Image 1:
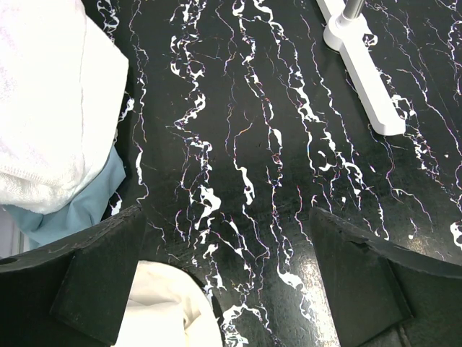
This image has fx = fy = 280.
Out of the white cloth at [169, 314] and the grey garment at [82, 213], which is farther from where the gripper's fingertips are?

The grey garment.

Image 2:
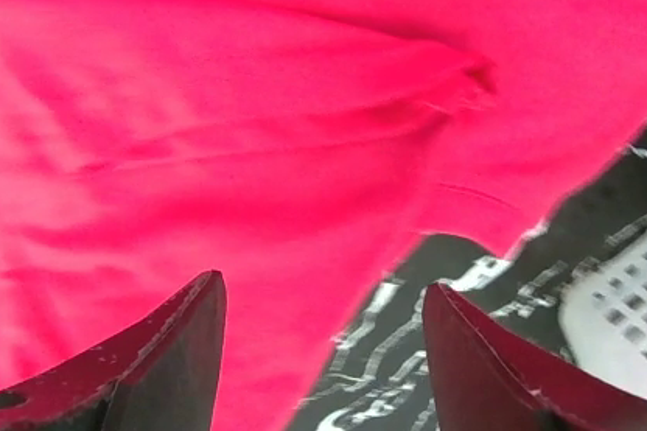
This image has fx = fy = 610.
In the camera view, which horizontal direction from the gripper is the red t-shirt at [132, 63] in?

Left.

